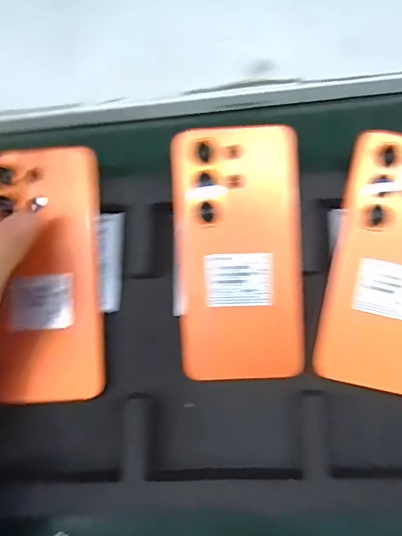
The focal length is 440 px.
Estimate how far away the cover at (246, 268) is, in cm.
29.8
